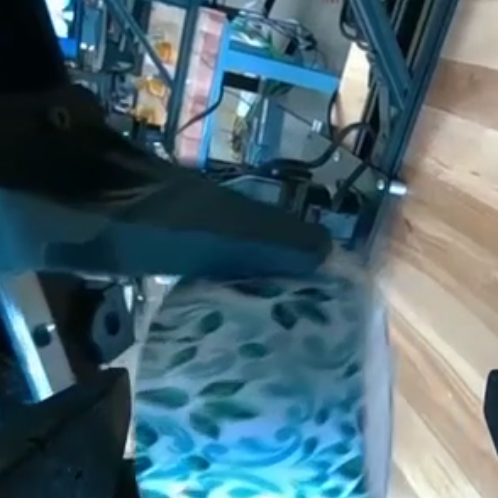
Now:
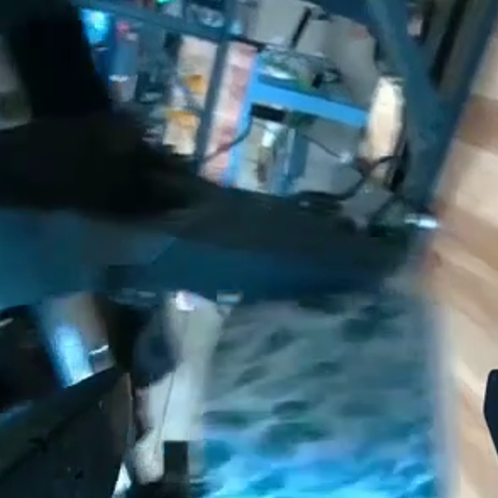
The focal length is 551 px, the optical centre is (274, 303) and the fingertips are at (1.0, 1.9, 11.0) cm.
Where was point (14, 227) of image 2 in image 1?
out of view
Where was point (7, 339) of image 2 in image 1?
out of view
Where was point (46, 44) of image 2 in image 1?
out of view
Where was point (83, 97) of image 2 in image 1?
[35, 71]
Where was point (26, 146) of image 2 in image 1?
out of view
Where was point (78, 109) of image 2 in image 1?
[28, 84]
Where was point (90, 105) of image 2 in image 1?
[42, 80]
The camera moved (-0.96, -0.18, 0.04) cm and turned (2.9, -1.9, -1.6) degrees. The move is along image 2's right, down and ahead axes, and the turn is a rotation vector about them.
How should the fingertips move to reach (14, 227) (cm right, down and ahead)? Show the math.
In image 1: out of view, so can't triangulate
Depth by eye ≈ 10.1 cm
Right of the camera = (x − centre x) × depth ÷ focal length = (14 − 274) × 10.1 ÷ 551 = -4.8 cm
Down from the camera = (y − centre y) × depth ÷ focal length = (227 − 303) × 10.1 ÷ 551 = -1.4 cm
From the fingertips = (right, down, depth) − fingertips = (-4.8, -1.4, 10.1) − (1.0, 1.9, 11.0) = (-5.8, -3.3, -0.9) cm
Would the fingertips close on that exact spot? no
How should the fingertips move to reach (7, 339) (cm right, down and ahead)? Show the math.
In image 1: out of view, so can't triangulate
Depth by eye ≈ 13.0 cm
Right of the camera = (x − centre x) × depth ÷ focal length = (7 − 274) × 13.0 ÷ 551 = -6.3 cm
Down from the camera = (y − centre y) × depth ÷ focal length = (339 − 303) × 13.0 ÷ 551 = 0.8 cm
From the fingertips = (right, down, depth) − fingertips = (-6.3, 0.8, 13.0) − (1.0, 1.9, 11.0) = (-7.3, -1.1, 2.0) cm
Would the fingertips close on that exact spot? no
